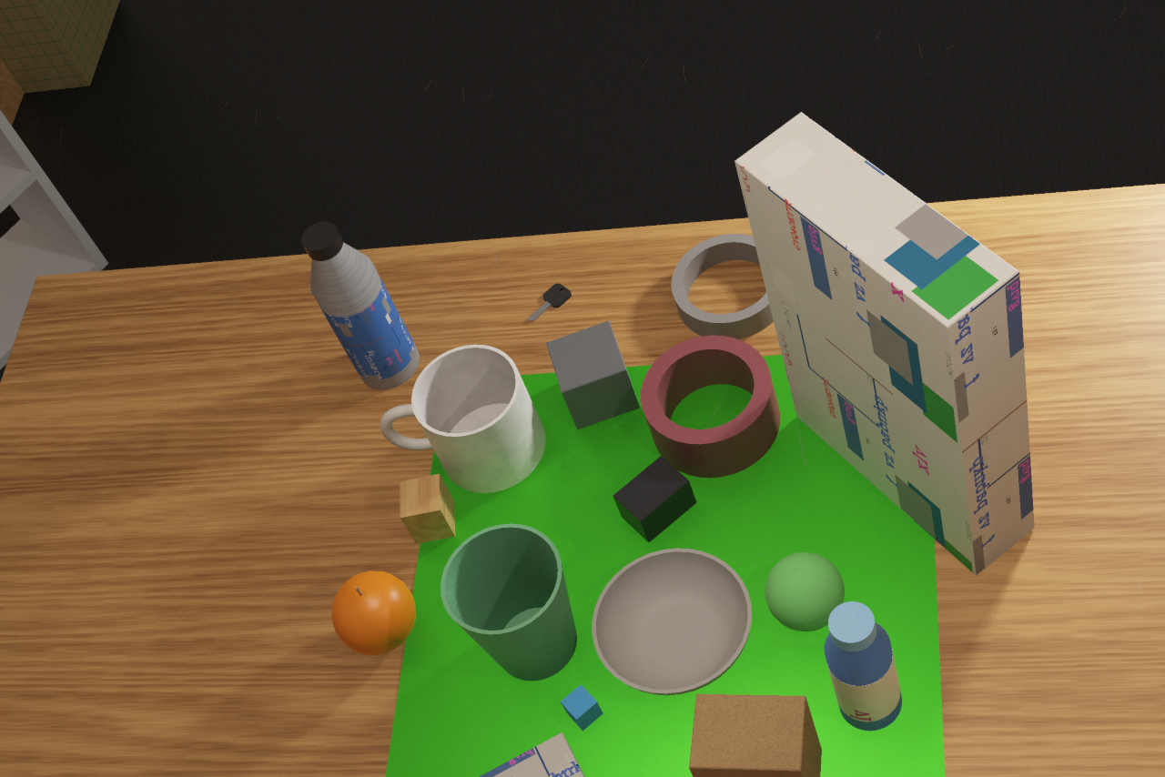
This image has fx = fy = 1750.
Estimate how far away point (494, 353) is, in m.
1.390
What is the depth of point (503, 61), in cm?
311.3
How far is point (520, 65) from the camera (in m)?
3.096
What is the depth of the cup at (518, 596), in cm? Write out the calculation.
Actual size ≈ 11.6 cm
Edges: (463, 542), (574, 650)
Apparent size = √((574 − 463)² + (650 − 542)²) = 155 px
Distance from the camera = focal length × actual size ÷ apparent size = 1750 × 11.6 ÷ 155 = 131.0 cm
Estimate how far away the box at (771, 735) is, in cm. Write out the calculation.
Actual size ≈ 8.4 cm
Edges: (692, 735), (816, 735)
Apparent size = 816 − 692 = 124 px
Distance from the camera = focal length × actual size ÷ apparent size = 1750 × 8.4 ÷ 124 = 118.5 cm
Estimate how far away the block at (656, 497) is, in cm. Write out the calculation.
Actual size ≈ 5.5 cm
Edges: (627, 522), (683, 475)
Apparent size = √((683 − 627)² + (522 − 475)²) = 73 px
Distance from the camera = focal length × actual size ÷ apparent size = 1750 × 5.5 ÷ 73 = 131.8 cm
